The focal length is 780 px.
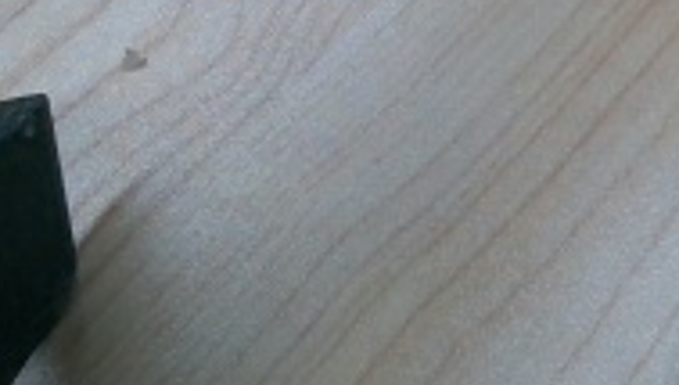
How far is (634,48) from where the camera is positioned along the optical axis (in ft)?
0.42

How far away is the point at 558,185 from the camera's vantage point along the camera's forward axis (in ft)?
0.40

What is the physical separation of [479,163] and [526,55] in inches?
0.82

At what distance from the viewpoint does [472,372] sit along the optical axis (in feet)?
0.38

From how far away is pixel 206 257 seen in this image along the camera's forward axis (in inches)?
4.78

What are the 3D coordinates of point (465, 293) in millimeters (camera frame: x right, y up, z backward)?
(19, -15, -118)

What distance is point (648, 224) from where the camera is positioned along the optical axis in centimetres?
11.9

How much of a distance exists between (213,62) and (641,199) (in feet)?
0.24

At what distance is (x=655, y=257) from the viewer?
11.8cm

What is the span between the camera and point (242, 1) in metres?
0.13

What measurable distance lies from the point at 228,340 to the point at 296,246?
0.67 inches

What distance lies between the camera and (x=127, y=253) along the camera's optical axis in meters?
0.12

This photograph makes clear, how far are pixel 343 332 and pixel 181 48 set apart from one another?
0.178ft

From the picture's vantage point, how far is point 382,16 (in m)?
0.13

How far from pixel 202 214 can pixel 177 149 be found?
0.038ft

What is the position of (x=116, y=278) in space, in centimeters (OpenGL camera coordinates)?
(-3.3, -1.3, -12.1)

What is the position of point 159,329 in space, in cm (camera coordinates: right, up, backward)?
(-2.6, -2.0, -11.9)
